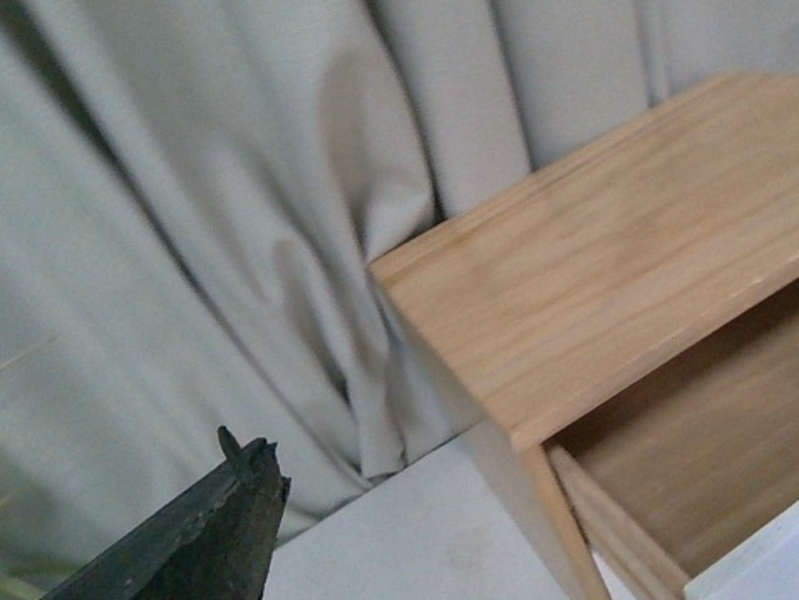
(1) How far forward is the drawer seen at (694, 476), measured from the fingertips along where the gripper points (m)?
Solution: 0.184
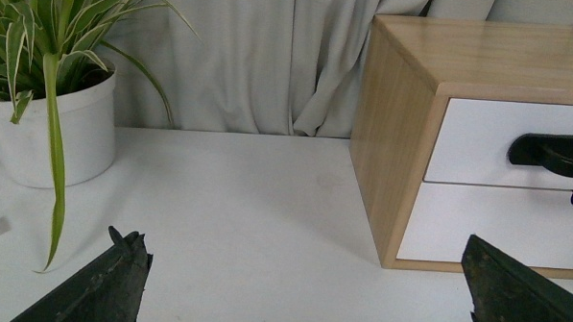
(2) How far forward is the drawer seen at (480, 129), measured from the fingertips along where the gripper points (m)?
Solution: 0.215
